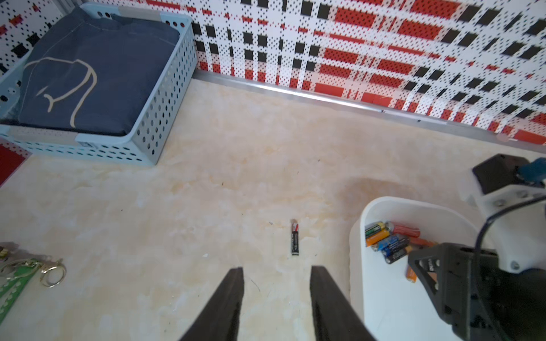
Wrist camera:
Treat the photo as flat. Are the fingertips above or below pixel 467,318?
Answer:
above
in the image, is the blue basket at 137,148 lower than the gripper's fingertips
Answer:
no
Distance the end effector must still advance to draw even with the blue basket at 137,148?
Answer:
around 7.5 inches
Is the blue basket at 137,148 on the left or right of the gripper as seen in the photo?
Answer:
left
